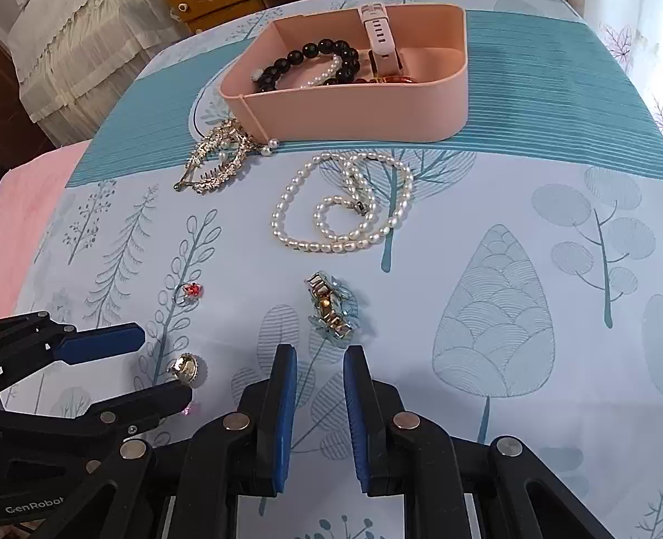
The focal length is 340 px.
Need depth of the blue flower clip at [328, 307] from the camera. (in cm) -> Around 15.5 cm
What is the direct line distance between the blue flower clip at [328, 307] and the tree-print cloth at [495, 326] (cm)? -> Around 7.9 cm
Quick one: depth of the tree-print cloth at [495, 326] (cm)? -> Around 14.2 cm
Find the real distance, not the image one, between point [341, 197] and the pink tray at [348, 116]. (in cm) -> Around 5.4 cm
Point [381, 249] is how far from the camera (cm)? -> Around 17.6 cm
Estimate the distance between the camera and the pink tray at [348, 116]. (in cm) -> Around 19.5 cm
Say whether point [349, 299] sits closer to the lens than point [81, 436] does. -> No
